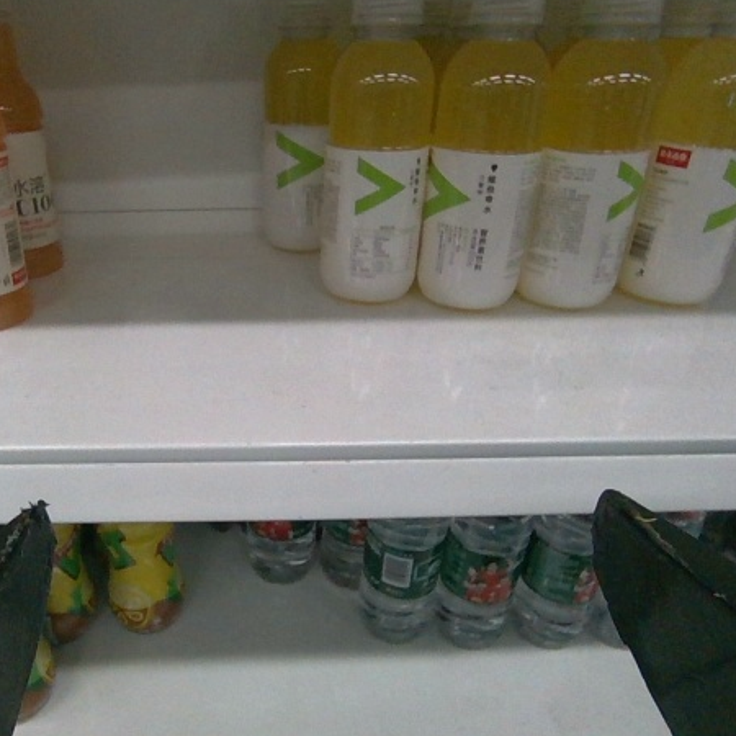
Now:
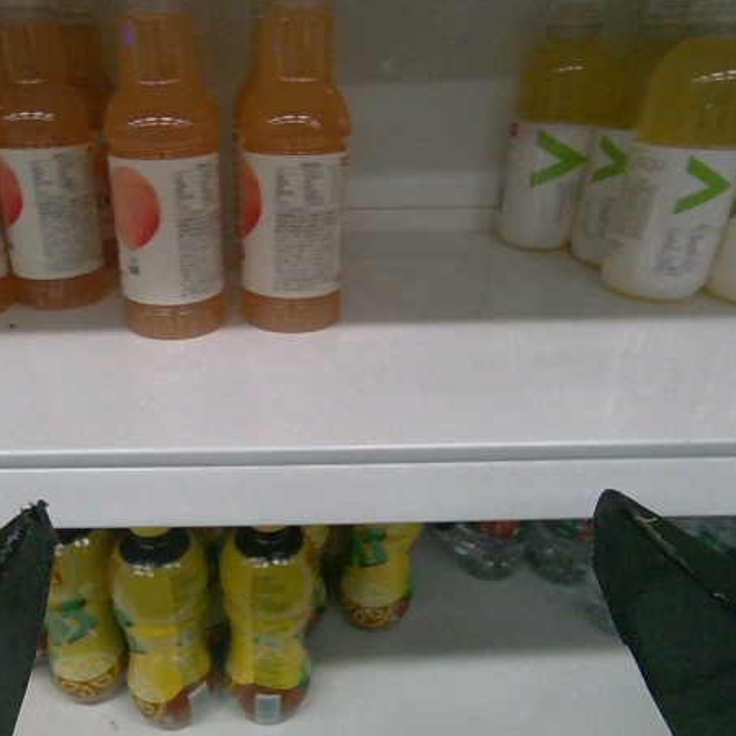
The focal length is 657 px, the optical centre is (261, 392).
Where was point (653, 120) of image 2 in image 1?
[335, 121]
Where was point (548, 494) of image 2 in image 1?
[115, 498]
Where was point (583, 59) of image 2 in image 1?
[311, 60]
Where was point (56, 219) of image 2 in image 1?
out of view
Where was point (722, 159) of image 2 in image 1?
[387, 160]
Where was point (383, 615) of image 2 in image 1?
[143, 618]
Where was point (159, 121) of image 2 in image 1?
out of view
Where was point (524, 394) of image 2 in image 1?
[136, 397]
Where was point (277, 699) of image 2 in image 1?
hidden
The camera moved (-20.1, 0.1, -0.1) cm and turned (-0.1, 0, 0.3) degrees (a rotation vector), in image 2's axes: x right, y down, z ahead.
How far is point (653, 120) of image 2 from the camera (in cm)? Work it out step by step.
Match in image 1: (335, 121)
Lens distortion: small
Without the rotation = (335, 121) rotated by (0.1, 0, -0.3) degrees = (334, 119)
Disparity in x = 334 - 653 = -319 px
Pixels from centre = 334 - 261 = 73 px
Depth = (focal length * move right - pixels from centre * move ahead) / disparity = (657 * (-20.1) - 73 * (-0.1)) / (-319) = (-13205.7 - (-7.3)) / (-319) = -13198.4 / (-319) = 41.4 cm
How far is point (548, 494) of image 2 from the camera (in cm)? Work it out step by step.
Match in image 1: (115, 498)
Lens distortion: small
Without the rotation = (115, 498) rotated by (0.1, 0, -0.3) degrees = (116, 498)
Disparity in x = 116 - 548 = -432 px
Pixels from centre = 116 - 261 = -145 px
Depth = (focal length * move right - pixels from centre * move ahead) / disparity = (657 * (-20.1) - (-145) * (-0.1)) / (-432) = (-13205.7 - 14.5) / (-432) = -13220.2 / (-432) = 30.6 cm
